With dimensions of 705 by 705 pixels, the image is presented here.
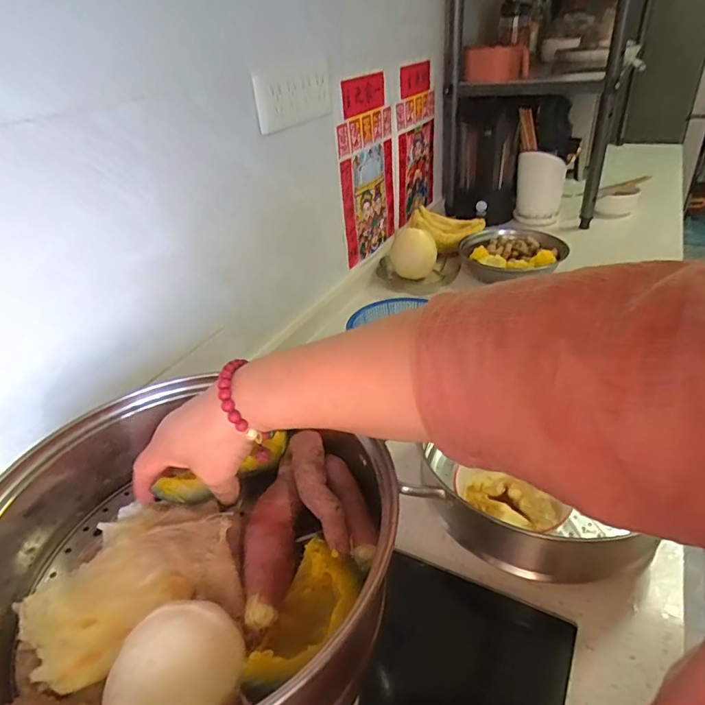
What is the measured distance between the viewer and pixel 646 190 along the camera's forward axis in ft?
4.292

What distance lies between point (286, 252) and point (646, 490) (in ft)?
2.341

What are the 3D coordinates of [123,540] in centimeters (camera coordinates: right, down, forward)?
(-16.6, 13.7, 35.8)

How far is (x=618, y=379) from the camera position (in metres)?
0.208

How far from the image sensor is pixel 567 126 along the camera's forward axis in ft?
4.354

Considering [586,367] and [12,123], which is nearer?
[586,367]

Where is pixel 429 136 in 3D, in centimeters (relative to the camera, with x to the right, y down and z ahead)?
(18.6, -52.1, 118.7)

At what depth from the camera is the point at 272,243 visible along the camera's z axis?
2.628ft

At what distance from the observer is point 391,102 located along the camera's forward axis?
1.006 m

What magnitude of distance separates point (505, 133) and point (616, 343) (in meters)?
1.095

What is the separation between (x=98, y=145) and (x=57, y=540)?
1.196ft

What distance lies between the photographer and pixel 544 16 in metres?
1.376

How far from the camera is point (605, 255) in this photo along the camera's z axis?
1350 mm

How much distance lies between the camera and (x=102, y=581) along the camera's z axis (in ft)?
1.084

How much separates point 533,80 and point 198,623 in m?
1.266

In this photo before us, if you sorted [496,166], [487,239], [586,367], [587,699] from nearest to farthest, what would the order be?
[586,367], [587,699], [487,239], [496,166]

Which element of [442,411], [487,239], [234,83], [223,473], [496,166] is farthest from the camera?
[496,166]

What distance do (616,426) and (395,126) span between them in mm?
976

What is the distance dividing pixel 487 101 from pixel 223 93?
0.803m

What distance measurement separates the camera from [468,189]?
1.318m

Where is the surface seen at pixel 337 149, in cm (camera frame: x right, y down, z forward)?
(-2.7, -35.7, 86.4)

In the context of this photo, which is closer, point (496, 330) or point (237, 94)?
point (496, 330)

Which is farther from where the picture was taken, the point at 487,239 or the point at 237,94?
the point at 487,239
